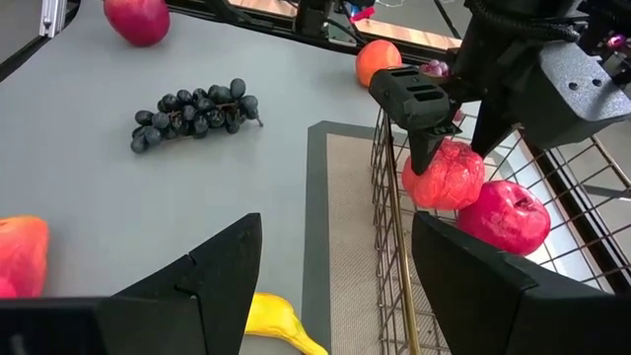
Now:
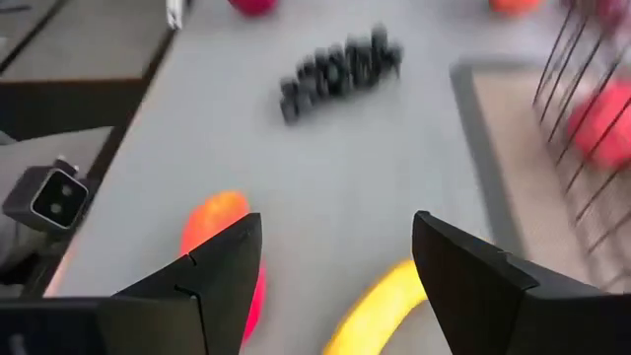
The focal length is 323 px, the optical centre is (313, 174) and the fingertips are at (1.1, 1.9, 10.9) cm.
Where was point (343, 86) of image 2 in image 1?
[196, 125]
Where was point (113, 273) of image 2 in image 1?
out of view
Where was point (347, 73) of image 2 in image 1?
[203, 114]
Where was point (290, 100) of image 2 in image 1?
[142, 130]
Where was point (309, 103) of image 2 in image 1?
[157, 136]
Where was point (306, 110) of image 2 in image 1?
[155, 144]
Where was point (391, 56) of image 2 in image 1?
[244, 106]
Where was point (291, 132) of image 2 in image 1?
[133, 164]
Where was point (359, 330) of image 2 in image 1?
out of view
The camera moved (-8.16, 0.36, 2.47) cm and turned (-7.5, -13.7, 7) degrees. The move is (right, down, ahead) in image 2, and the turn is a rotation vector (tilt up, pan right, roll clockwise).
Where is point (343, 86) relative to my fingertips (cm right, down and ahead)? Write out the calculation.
In image 1: (196, 125)
Lens distortion: small
With the camera's turn undone = (196, 125) rotated by (7.5, 13.7, -7) degrees = (269, 94)
Disparity in x = 269 - 343 = -74 px
Pixels from centre = 269 - 313 = -44 px
Depth = (focal length · move right - pixels from centre · move ahead) / disparity = (323 · (-8.16) - (-44) · 2.47) / (-74) = (-2635.68 - (-108.68)) / (-74) = -2527 / (-74) = 34.1 cm
Right of the camera = (x - centre x) · depth / focal length = (343 - 313) · 34.1 / 323 = 3.2 cm
Down from the camera = (y - centre y) · depth / focal length = (86 - 174) · 34.1 / 323 = -9.3 cm
Offset = (right, down, depth) - fingertips = (3.2, -9.3, 34.1) - (1.1, 1.9, 10.9) = (2.1, -11.2, 23.2) cm
Between the fingers? no
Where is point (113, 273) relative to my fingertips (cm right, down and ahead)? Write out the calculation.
In image 1: out of view, so can't triangulate
Estimated depth ≈ 26.8 cm
Right of the camera ≈ -16.8 cm
Down from the camera ≈ 8.4 cm
Offset = (right, down, depth) - fingertips = (-16.8, 8.4, 26.8) - (1.1, 1.9, 10.9) = (-17.9, 6.5, 15.9) cm
Between the fingers? no
